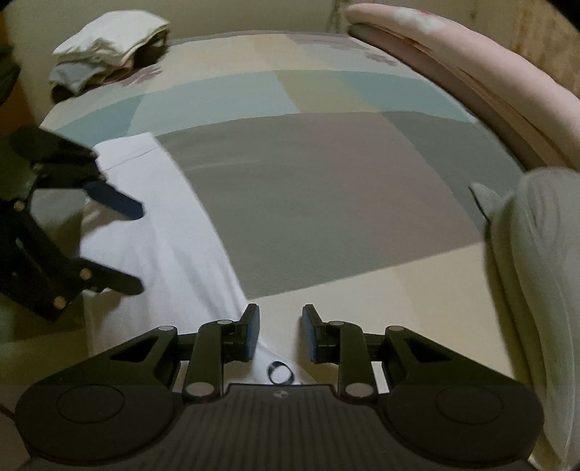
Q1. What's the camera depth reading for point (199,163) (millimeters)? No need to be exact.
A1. Close to 239 mm.

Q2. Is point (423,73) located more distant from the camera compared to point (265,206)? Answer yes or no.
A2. yes

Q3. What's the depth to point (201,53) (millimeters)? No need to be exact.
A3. It's 486 mm away.

